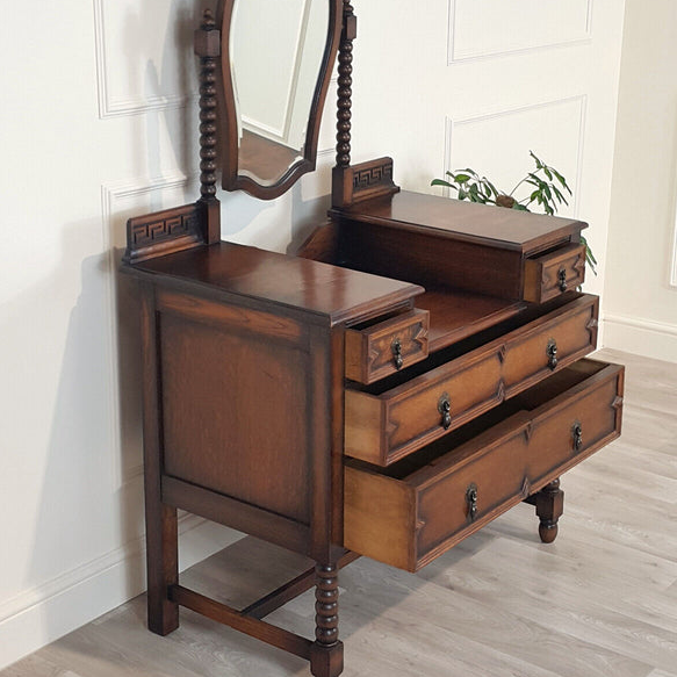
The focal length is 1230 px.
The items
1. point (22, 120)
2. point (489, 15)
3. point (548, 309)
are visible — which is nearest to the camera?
point (22, 120)

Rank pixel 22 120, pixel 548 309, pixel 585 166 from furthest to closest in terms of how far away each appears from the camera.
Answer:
pixel 585 166
pixel 548 309
pixel 22 120

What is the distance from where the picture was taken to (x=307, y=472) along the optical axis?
2.15m

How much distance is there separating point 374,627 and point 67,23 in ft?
4.27

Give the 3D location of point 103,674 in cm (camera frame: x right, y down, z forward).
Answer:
(-44, 62, 232)

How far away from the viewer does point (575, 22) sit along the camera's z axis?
356cm

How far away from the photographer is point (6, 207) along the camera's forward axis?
2.13m

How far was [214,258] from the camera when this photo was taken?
91.6 inches

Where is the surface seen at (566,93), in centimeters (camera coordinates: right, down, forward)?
(67, -72, 361)

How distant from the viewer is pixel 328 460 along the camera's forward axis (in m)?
2.10

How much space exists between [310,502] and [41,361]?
56 cm

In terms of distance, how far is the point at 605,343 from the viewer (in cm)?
416

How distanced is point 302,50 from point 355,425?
835mm

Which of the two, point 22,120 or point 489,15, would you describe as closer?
point 22,120

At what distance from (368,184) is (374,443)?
92 cm

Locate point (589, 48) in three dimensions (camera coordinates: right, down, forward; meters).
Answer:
(0.76, -0.87, 3.68)

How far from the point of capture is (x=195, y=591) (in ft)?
8.46

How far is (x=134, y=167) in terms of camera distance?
234 cm

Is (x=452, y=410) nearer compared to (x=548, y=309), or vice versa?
(x=452, y=410)

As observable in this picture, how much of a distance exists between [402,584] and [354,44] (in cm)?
120

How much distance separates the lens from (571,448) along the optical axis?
2578 mm

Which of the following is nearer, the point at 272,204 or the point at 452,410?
the point at 452,410

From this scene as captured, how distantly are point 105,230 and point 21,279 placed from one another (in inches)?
8.0
